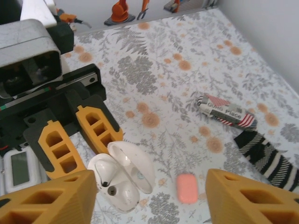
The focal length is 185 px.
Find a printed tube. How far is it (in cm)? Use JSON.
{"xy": [224, 112], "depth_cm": 47.0}
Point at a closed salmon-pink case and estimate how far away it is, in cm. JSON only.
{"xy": [188, 188], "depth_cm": 39.0}
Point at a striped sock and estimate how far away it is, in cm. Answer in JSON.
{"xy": [266, 154], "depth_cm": 45.0}
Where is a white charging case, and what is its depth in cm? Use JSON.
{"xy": [119, 186], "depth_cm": 13.5}
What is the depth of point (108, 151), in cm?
14.9
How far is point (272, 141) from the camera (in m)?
0.48
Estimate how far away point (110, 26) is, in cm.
63.7
